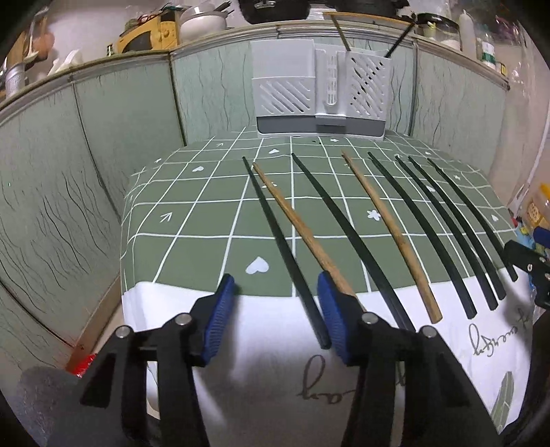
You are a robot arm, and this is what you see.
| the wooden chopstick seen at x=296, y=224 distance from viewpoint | 0.168 m |
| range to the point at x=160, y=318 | 0.111 m |
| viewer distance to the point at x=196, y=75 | 0.614 m |
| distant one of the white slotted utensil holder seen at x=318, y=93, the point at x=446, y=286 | the white slotted utensil holder seen at x=318, y=93 |
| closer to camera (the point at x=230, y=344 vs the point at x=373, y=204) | the point at x=230, y=344 |
